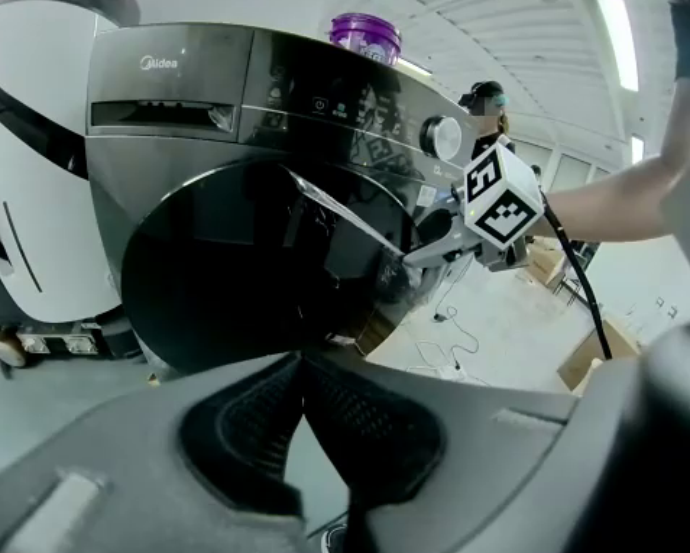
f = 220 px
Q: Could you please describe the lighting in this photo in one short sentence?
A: The room is brightly lit by long overhead lights.
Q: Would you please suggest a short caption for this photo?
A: Grippers in front of a Midea washing machine
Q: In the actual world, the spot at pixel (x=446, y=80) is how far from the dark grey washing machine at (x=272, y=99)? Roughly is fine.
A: Approx. 507 cm.
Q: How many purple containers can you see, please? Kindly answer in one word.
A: One
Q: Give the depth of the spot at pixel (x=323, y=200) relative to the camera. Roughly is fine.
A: Approx. 23 cm.
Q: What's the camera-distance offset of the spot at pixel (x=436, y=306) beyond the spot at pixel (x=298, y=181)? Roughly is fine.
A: Approx. 171 cm.
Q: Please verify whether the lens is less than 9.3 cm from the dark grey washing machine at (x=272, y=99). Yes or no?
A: No.
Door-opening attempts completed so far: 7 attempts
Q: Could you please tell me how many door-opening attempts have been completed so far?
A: 7 attempts
